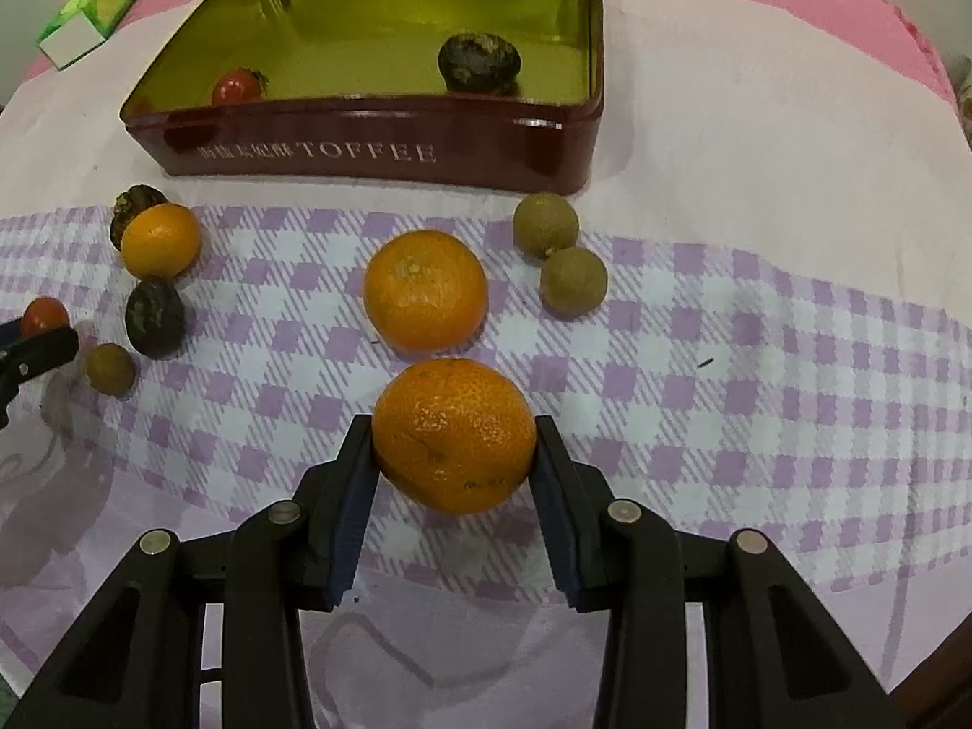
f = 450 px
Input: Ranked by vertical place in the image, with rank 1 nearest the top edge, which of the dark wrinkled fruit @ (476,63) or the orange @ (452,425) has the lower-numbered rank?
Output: The dark wrinkled fruit
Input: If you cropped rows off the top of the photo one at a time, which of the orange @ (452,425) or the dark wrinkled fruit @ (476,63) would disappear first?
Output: The dark wrinkled fruit
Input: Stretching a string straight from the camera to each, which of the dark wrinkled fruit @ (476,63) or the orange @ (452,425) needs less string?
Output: The orange
